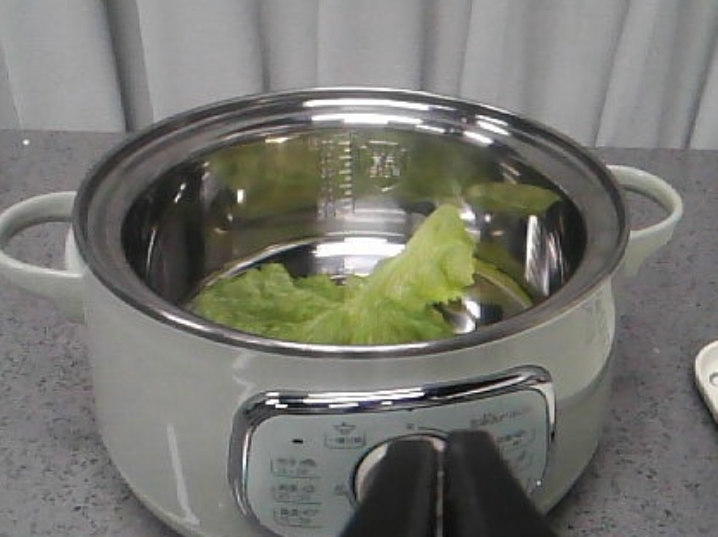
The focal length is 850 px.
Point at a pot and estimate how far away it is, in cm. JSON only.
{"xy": [248, 438], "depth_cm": 29.4}
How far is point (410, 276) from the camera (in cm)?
42.3
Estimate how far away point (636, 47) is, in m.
0.705
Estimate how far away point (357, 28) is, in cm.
69.4
